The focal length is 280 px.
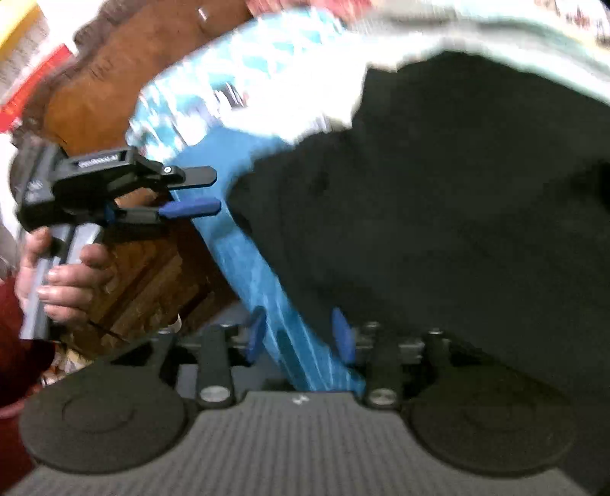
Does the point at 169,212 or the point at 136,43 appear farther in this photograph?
the point at 136,43

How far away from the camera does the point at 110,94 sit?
0.60 meters

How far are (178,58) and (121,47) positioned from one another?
18.6 centimetres

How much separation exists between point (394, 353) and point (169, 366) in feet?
0.21

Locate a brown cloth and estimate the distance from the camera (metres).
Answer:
[126,64], 0.584 metres

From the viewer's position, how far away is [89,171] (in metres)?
0.14

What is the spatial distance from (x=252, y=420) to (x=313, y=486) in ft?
0.07

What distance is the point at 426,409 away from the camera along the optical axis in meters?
0.05

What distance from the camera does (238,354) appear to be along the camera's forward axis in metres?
0.09

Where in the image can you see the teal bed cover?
[251,263]

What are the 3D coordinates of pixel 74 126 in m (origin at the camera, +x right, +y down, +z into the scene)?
(-0.651, -0.344, 0.583)

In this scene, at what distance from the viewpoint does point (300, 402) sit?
5.5 cm

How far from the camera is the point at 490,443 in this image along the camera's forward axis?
0.03m

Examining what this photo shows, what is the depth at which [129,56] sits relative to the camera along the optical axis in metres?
0.57

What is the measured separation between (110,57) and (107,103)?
0.14 meters

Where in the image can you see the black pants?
(438, 198)

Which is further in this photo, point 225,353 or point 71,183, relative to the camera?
point 71,183

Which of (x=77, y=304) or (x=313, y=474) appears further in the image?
(x=77, y=304)

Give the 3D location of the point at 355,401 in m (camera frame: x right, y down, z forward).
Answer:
(0.013, 0.034, 0.055)

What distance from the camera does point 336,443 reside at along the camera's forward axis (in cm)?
4.2
